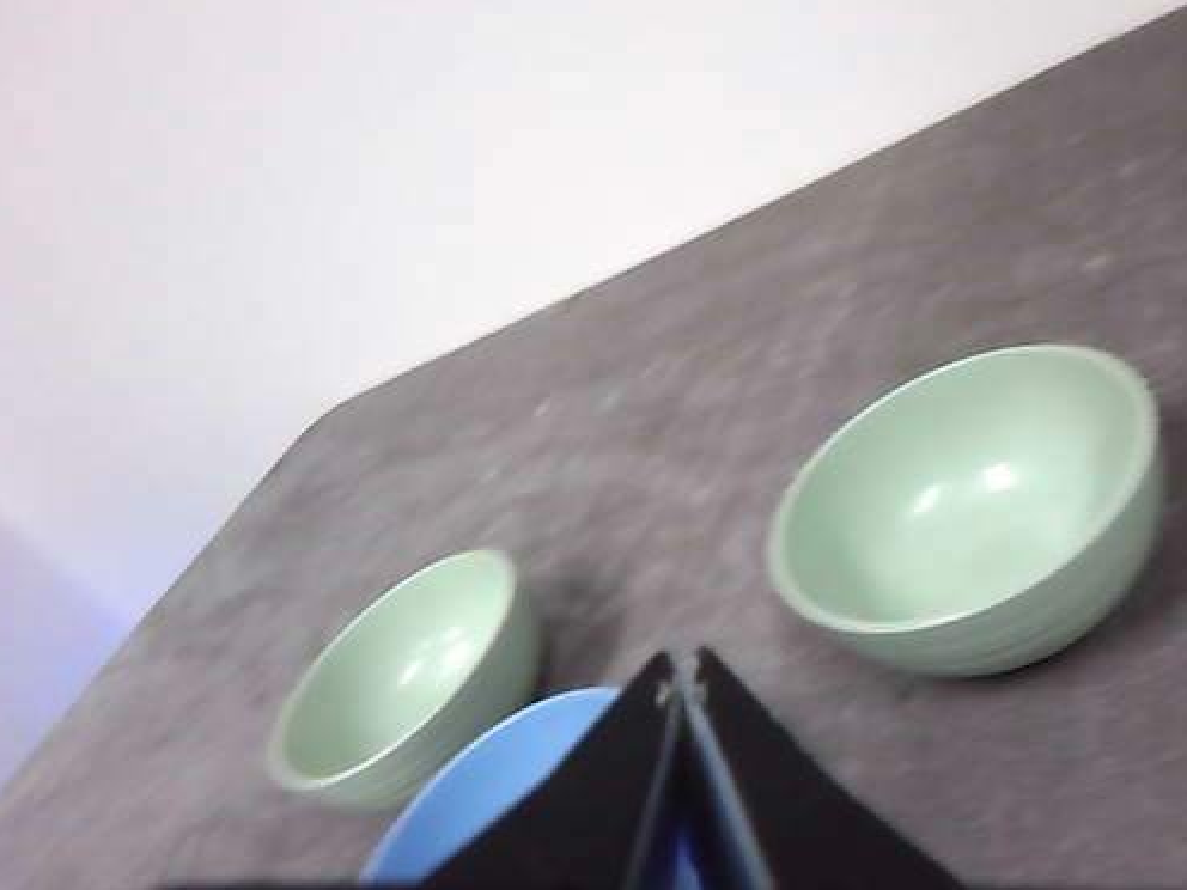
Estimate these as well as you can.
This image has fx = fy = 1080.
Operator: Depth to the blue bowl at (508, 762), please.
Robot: The depth is 0.407 m.
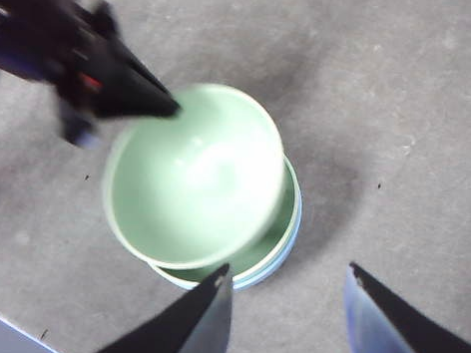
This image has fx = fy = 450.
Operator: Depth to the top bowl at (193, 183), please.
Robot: The depth is 0.353 m.
